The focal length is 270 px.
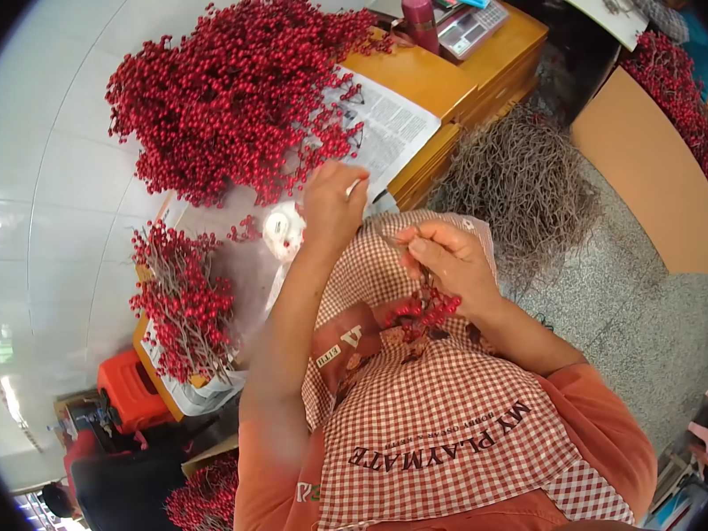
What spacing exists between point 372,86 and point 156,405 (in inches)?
54.24

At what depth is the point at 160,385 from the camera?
878 millimetres

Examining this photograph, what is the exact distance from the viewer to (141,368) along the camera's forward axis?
922 millimetres

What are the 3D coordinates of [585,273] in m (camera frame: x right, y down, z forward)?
(0.821, 0.028, 0.707)

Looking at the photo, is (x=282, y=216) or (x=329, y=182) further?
(x=282, y=216)

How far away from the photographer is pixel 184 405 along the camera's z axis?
0.829m

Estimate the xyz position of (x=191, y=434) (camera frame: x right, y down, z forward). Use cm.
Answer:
(-106.9, 109.2, 128.1)

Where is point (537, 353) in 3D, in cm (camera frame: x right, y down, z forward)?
(22.0, 10.6, 26.1)

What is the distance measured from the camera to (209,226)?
1.922 feet

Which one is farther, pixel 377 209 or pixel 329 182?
pixel 377 209

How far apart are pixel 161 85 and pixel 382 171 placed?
1.507ft

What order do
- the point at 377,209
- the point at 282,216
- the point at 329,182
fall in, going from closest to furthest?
the point at 329,182 < the point at 282,216 < the point at 377,209

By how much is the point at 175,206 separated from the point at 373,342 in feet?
2.150

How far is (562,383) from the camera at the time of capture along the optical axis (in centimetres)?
21.2

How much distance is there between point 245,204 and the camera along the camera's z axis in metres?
0.554

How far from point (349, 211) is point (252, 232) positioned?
0.944 ft

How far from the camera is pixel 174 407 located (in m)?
0.856

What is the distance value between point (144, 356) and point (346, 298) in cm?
112.1

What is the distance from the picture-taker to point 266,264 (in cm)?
52.2

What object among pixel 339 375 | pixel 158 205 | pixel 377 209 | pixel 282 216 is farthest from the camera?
pixel 158 205

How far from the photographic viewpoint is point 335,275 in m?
0.522

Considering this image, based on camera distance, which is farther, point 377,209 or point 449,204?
point 449,204

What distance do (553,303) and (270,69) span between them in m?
1.066
